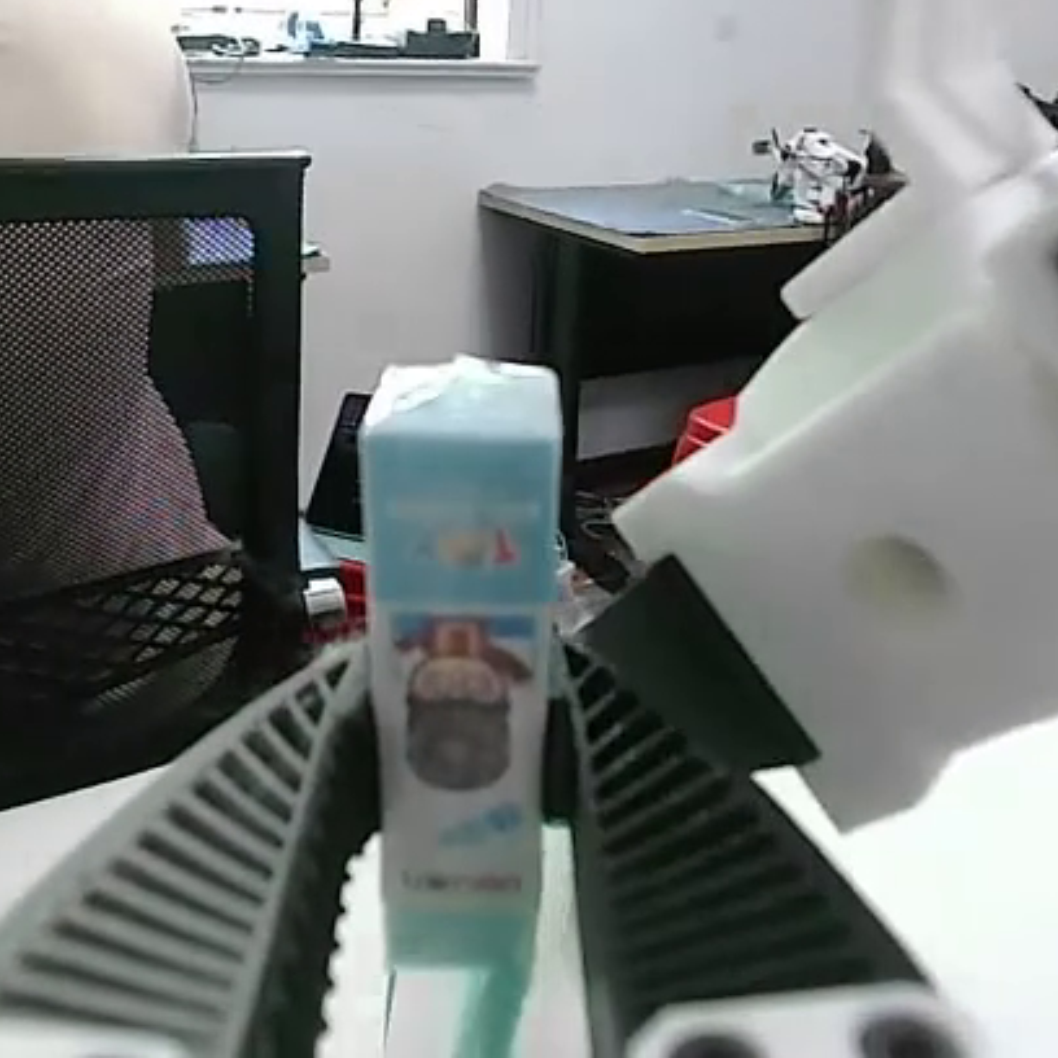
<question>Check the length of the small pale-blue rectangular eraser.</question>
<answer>About 6.4 cm</answer>
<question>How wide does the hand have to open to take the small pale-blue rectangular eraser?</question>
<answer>About 1.7 cm</answer>
